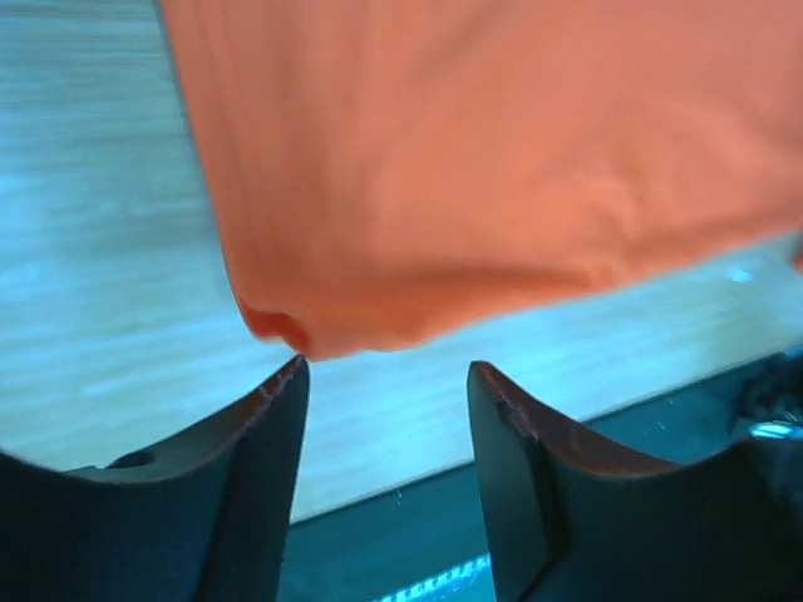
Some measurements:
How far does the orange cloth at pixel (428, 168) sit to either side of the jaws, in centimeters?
1.5 centimeters to the right.
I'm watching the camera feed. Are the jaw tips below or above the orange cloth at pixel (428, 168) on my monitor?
Below.
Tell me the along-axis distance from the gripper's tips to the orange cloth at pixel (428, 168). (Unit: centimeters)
About 8.8 centimeters.
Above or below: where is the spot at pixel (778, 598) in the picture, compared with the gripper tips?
Below.
